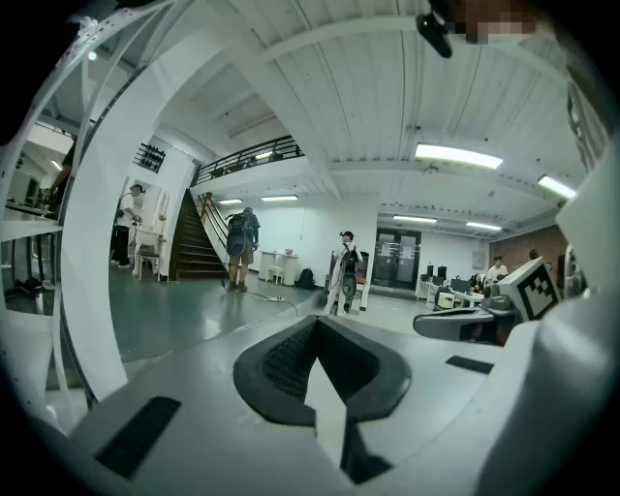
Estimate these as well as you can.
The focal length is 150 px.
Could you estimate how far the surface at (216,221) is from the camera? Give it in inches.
Around 145.3 inches.
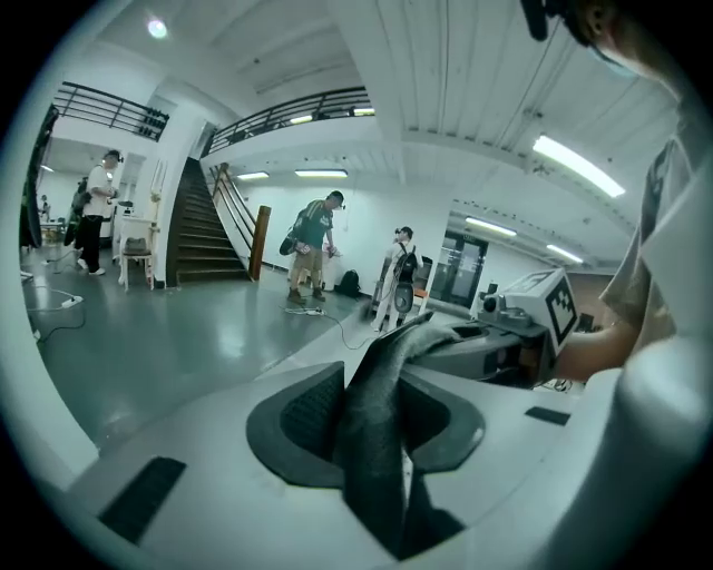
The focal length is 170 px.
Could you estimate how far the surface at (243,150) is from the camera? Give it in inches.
Around 100.9 inches.
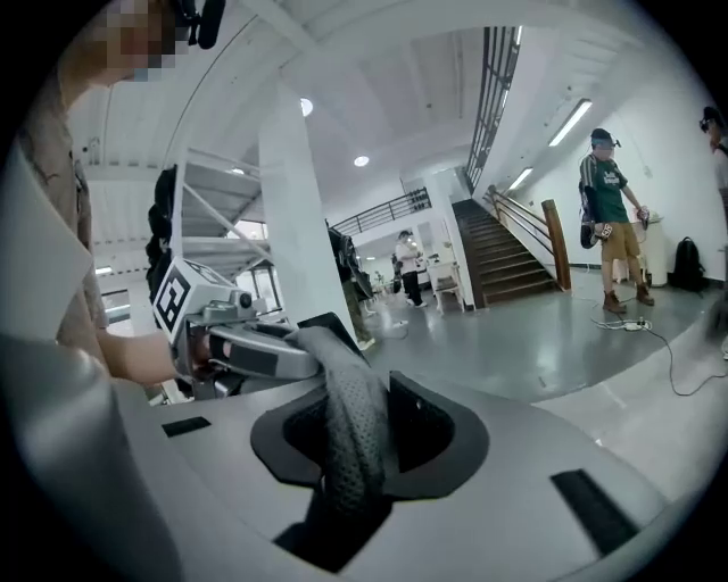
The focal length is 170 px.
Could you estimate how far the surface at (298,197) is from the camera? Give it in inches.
Around 29.6 inches.
